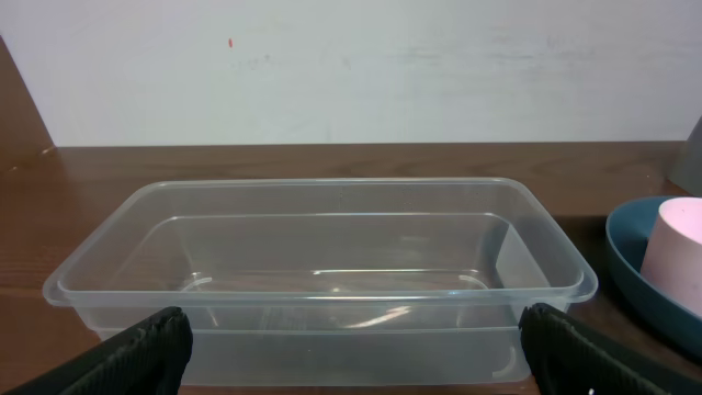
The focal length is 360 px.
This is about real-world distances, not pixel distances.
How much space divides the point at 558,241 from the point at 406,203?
120 millimetres

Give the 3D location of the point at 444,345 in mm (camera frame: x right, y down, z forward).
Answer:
(57, 91, 221)

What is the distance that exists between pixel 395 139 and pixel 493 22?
0.743 feet

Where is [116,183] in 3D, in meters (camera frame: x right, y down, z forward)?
(-0.345, -0.021, 0.515)

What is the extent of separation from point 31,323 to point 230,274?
16.5 cm

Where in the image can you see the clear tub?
[318, 273]

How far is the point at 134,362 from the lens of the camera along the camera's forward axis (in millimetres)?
73

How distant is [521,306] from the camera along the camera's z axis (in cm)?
19.4

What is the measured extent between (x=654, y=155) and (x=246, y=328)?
65.7 centimetres

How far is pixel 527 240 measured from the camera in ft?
0.890

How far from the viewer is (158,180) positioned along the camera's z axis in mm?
521

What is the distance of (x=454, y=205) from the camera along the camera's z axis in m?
0.309

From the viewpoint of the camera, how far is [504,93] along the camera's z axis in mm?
568

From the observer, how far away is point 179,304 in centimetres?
18.9

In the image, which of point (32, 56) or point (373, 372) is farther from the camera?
point (32, 56)

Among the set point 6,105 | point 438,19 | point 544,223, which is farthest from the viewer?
point 6,105

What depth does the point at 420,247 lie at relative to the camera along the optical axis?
0.331m

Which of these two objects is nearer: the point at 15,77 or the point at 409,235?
the point at 409,235
